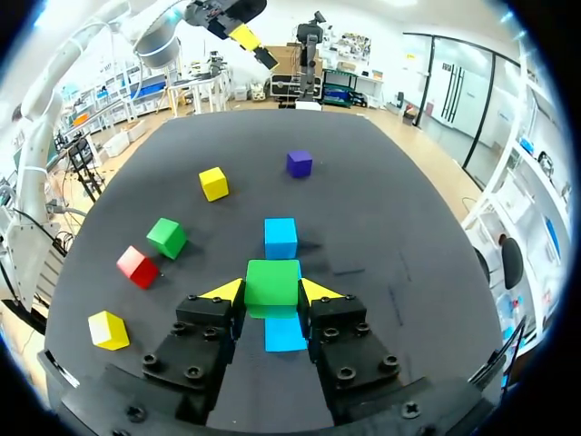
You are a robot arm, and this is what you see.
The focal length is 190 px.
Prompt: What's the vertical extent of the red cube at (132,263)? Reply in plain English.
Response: It stands 30 millimeters high.

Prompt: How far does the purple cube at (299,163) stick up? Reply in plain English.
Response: I'd say 30 millimeters.

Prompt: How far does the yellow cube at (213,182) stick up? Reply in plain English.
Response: I'd say 30 millimeters.

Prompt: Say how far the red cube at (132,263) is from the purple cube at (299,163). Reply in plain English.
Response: It's about 249 millimeters.

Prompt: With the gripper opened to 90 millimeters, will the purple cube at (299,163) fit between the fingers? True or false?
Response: true

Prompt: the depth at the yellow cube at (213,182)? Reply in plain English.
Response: Its depth is about 236 millimeters.

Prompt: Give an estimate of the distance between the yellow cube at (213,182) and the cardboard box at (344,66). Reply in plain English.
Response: Close to 4427 millimeters.

